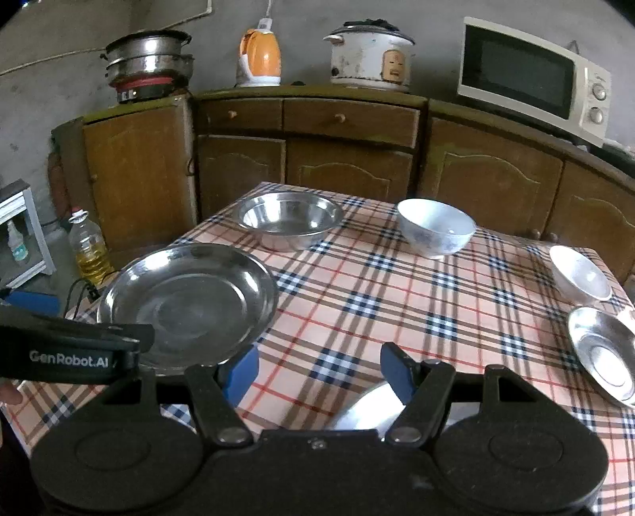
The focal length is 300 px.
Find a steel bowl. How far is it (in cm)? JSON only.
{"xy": [287, 221], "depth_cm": 48.4}
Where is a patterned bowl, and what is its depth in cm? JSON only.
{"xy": [426, 232], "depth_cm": 38.8}
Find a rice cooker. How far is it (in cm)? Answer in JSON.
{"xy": [371, 54], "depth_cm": 68.3}
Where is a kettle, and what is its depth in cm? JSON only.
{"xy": [258, 67], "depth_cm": 79.9}
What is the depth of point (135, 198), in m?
0.935
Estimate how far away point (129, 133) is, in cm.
79.2
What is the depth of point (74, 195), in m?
0.823
